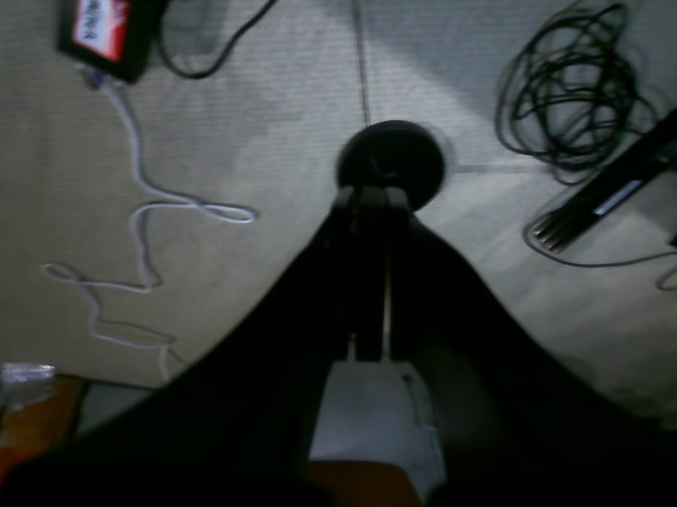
Q: Next: the point at <47, 285> or the point at <491, 77>, which is closer to the camera? Reply in plain English.
A: The closer one is the point at <491, 77>.
Q: How far off is the point at <591, 90> from whoever took this picture? Roughly is fine. Reply in plain English.
A: I'd say 25 in.
Q: Report the depth value at the point at <550, 158>. Roughly is fine. Reply in plain English.
A: Depth: 29 in.
Q: If I'm looking through this camera, how far away is the point at <291, 133>? Roughly is fine. Reply in plain English.
A: The depth is 27 in.
